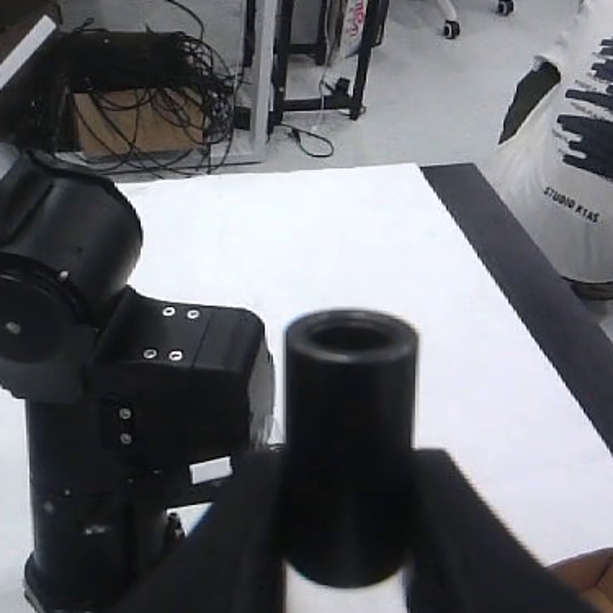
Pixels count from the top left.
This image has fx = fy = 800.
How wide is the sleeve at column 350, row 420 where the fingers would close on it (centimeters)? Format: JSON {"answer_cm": 1.7}
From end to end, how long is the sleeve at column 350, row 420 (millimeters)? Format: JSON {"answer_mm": 37}
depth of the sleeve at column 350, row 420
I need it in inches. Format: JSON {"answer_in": 4.0}
